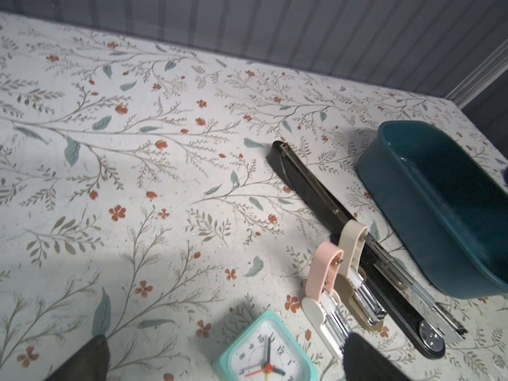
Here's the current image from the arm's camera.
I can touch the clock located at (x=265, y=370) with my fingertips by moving 3 cm to the right, 10 cm down and 5 cm forward.
